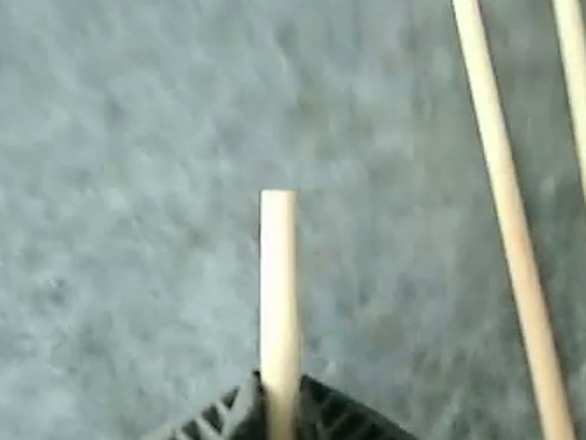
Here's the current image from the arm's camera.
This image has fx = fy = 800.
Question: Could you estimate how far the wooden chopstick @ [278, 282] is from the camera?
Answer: ~13.4 centimetres

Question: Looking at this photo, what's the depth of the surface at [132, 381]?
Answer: ~16.1 centimetres

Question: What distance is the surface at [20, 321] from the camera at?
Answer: ~16.3 centimetres

